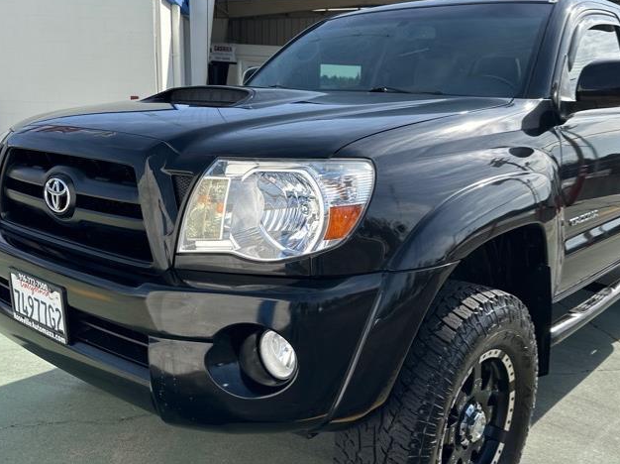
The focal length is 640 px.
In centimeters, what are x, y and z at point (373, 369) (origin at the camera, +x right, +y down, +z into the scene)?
(16, 34, 159)

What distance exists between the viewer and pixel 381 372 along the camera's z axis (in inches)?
63.2

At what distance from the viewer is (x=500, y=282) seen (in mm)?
2287

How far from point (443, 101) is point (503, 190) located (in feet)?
1.67

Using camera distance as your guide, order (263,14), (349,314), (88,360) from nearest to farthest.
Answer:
(349,314), (88,360), (263,14)

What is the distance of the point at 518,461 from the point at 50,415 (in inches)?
76.5

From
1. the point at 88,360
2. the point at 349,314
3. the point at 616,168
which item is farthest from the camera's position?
the point at 616,168

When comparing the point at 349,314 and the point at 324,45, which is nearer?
the point at 349,314

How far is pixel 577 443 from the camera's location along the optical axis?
103 inches

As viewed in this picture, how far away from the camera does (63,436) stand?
2.65 m

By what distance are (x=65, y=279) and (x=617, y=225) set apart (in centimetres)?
238

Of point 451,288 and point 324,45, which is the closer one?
point 451,288

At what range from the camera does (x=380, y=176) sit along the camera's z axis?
165 centimetres

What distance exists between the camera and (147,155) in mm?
1715

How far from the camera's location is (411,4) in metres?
3.22

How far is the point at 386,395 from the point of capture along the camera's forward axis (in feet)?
5.41

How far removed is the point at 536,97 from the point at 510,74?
0.17 meters

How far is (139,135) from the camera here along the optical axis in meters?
1.81

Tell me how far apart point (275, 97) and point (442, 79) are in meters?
0.69

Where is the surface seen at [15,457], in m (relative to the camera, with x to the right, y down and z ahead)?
(-1.12, 0.86, 2.49)

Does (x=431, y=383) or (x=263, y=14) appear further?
(x=263, y=14)

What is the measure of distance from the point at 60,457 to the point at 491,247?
1.81 meters

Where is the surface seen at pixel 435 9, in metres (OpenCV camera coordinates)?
(0.59, -1.04, 3.01)
